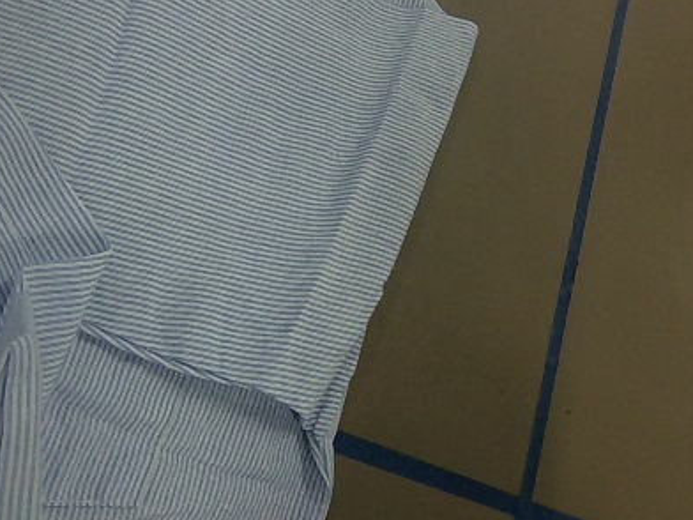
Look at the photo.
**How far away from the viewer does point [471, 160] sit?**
Approximately 43.7 cm

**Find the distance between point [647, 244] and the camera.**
Approximately 53.3 cm

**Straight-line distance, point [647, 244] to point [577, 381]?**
Approximately 11.0 cm

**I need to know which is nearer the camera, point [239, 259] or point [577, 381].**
Point [239, 259]

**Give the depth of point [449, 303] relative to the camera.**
Approximately 42.2 cm

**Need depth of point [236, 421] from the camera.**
Approximately 33.6 cm

